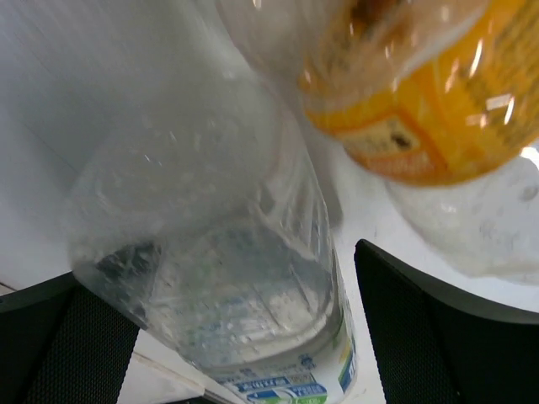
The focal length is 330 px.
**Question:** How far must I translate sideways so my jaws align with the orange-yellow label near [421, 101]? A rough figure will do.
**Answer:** 3 centimetres right

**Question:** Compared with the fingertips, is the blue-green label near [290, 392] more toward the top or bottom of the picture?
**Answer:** Bottom

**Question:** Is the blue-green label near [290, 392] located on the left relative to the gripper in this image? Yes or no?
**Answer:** No

